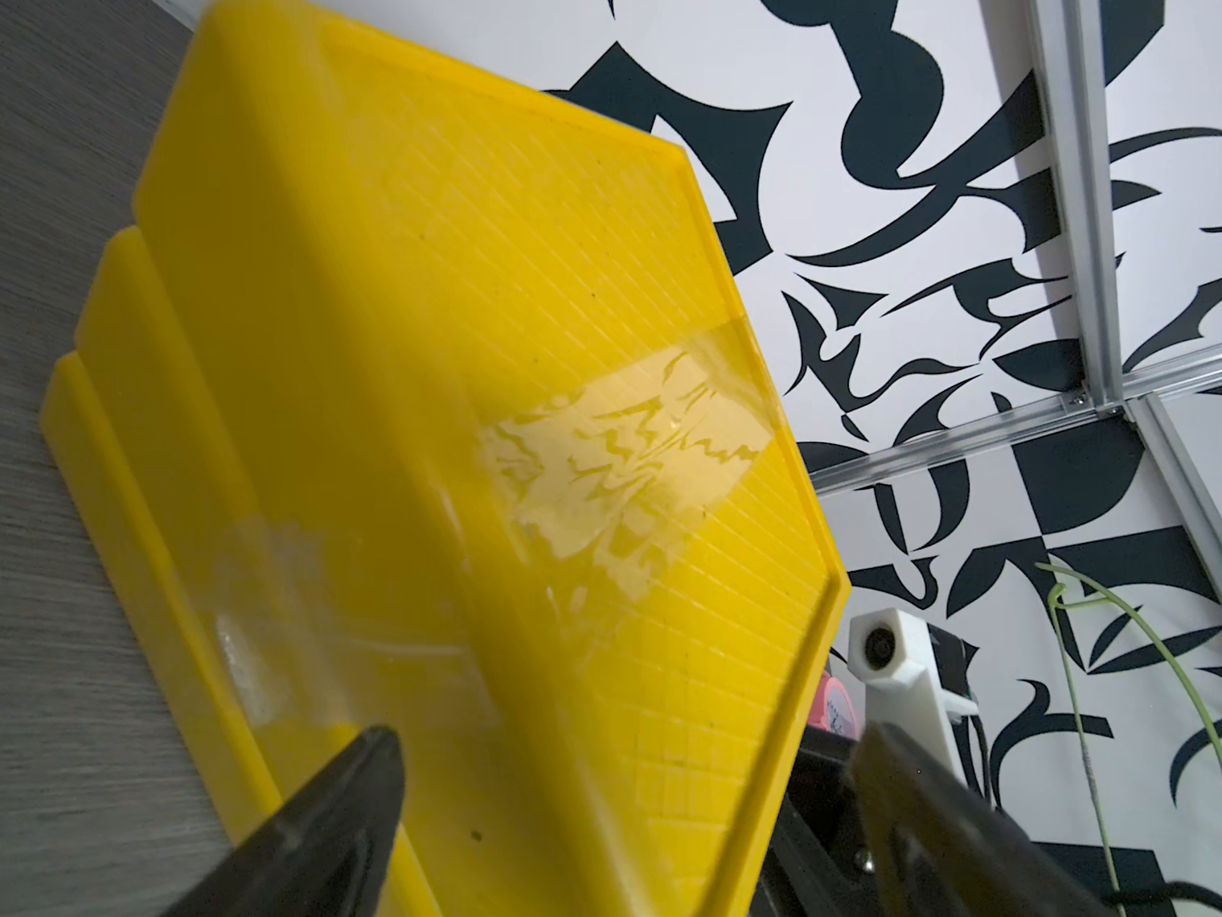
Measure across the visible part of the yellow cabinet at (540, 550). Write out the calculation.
Real size: about 27.4 cm
Endpoints: (59, 363), (823, 660)
Size in pixels = sqrt((823 - 59)^2 + (660 - 363)^2) = 820 px
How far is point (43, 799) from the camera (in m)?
0.19
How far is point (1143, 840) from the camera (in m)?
0.57
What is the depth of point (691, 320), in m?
0.20
